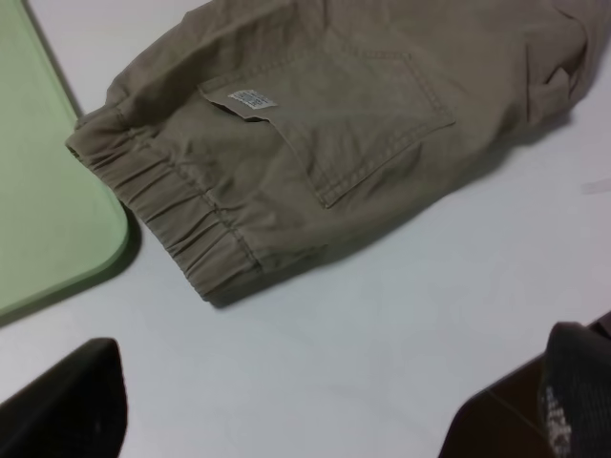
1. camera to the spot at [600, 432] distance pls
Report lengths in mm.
91 mm
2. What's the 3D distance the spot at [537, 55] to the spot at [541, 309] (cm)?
19.0 cm
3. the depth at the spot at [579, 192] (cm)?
43.6 cm
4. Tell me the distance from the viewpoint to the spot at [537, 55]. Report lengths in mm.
437 mm
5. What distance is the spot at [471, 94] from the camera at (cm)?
42.5 cm
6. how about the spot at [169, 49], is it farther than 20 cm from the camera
yes
